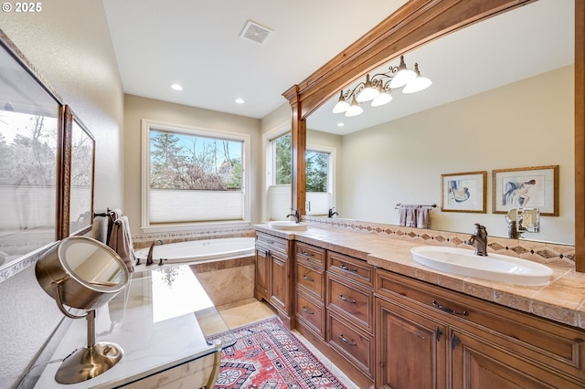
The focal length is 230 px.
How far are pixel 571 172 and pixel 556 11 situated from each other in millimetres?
808

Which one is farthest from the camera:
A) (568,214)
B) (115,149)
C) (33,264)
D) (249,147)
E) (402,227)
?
(249,147)

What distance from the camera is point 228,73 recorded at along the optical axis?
2625 millimetres

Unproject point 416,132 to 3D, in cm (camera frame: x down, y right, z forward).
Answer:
(-47, 95, 175)

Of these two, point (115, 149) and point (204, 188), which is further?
point (204, 188)

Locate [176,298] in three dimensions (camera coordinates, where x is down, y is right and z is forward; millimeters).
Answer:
(596, -664, 1313)

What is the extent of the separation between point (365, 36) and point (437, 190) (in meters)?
1.45

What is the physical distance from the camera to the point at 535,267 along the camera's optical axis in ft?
3.41

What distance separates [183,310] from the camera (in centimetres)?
114

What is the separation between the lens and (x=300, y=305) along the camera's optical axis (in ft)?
6.88

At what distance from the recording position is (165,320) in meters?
1.03

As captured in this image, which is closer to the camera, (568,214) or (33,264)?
(33,264)

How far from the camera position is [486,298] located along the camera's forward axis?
2.95 feet

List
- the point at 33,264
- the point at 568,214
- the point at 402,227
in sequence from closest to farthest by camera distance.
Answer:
the point at 33,264 → the point at 568,214 → the point at 402,227

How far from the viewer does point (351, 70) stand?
2.25m

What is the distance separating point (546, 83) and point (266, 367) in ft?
7.98

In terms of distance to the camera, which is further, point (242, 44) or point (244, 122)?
point (244, 122)

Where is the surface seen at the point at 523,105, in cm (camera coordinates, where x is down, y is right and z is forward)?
(-48, 124, 123)

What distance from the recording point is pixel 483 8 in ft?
4.40

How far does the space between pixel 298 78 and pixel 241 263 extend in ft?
7.71

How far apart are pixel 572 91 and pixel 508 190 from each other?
515 mm

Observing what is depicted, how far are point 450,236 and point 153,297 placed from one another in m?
1.89

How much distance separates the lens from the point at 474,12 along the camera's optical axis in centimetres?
137
